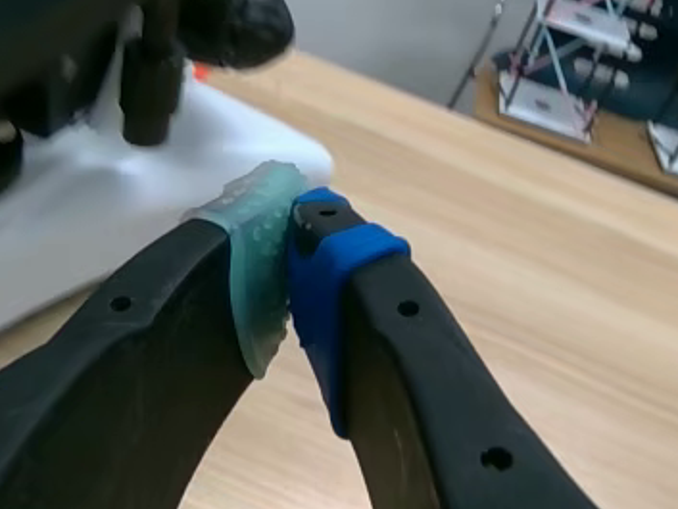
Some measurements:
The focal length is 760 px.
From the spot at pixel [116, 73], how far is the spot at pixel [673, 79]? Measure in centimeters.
123.1
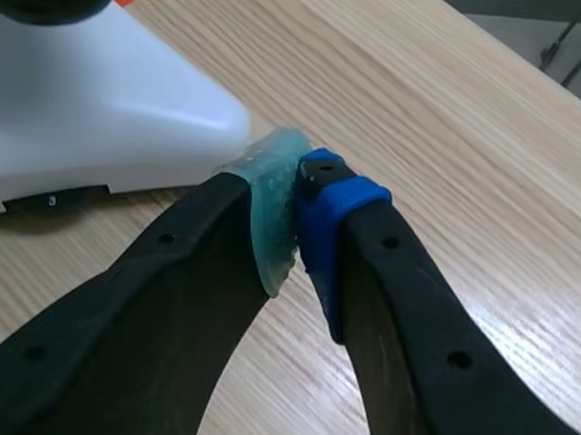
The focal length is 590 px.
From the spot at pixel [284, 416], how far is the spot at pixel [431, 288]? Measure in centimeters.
20.1
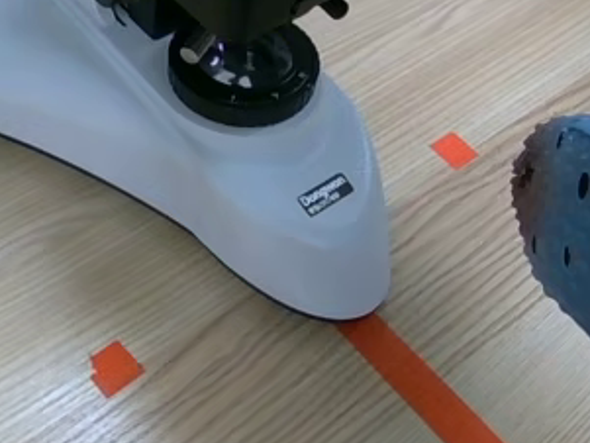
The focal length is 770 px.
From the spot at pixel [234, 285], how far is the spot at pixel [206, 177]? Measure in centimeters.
5.7
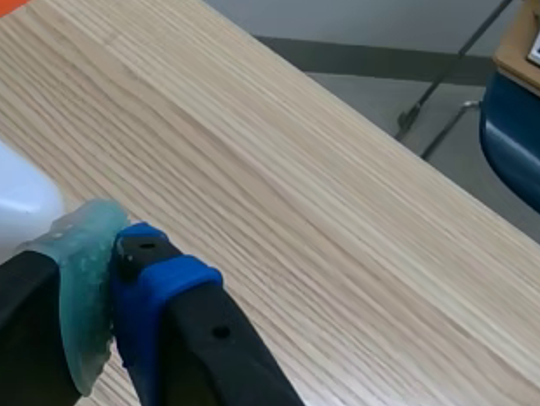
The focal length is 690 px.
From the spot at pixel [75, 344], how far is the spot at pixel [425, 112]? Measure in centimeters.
148.6
